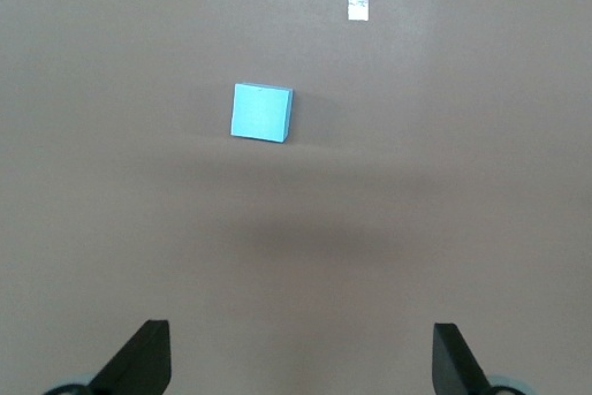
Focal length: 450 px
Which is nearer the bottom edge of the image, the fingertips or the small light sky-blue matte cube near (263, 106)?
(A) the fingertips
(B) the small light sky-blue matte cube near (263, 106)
A
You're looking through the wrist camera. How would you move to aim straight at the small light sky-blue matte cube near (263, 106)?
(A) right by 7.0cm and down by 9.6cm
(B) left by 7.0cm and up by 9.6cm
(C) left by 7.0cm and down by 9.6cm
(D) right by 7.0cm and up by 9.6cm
B
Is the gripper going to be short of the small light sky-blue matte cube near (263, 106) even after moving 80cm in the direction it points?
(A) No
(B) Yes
A
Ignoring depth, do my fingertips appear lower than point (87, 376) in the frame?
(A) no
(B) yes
A
